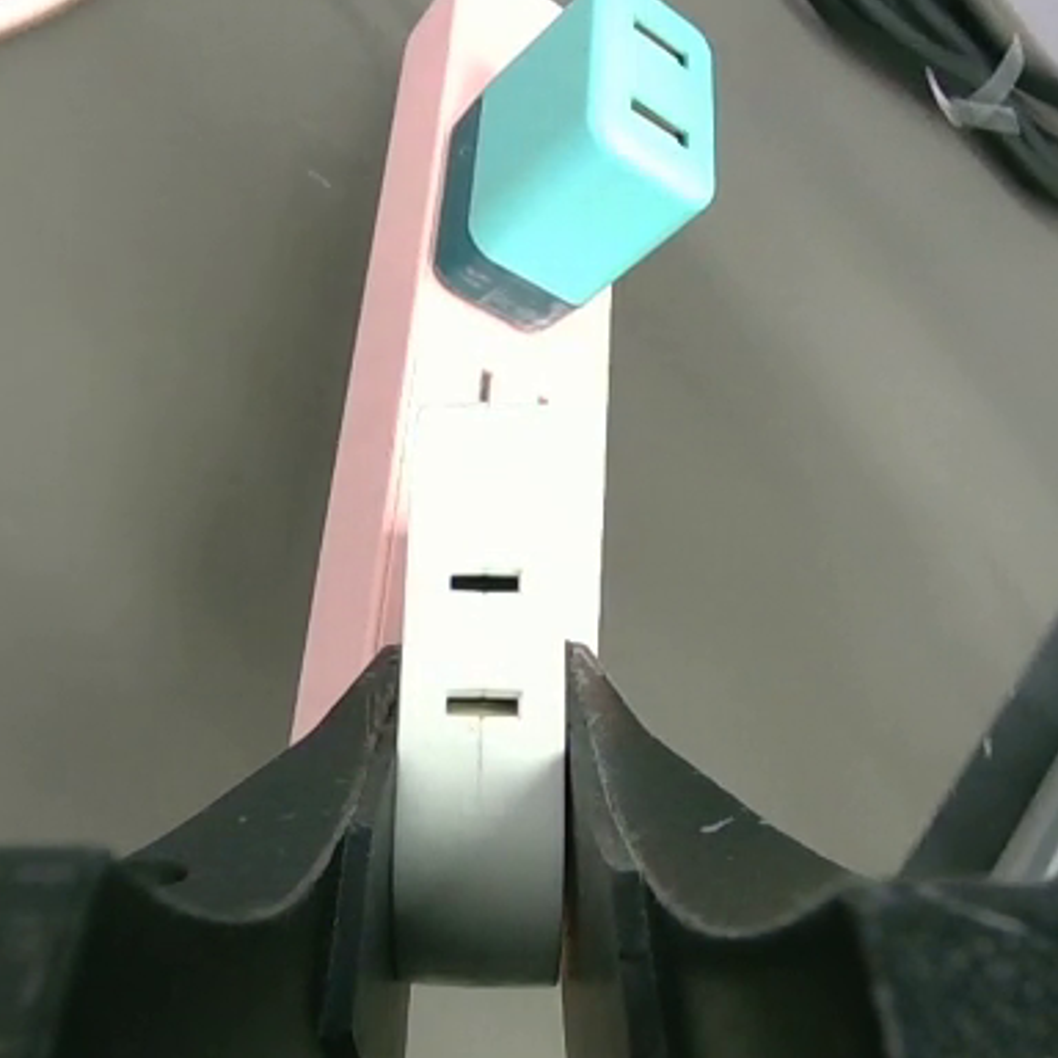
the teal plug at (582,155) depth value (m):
0.161
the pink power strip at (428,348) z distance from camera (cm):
18.4
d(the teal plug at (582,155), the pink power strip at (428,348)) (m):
0.042
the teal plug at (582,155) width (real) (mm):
58
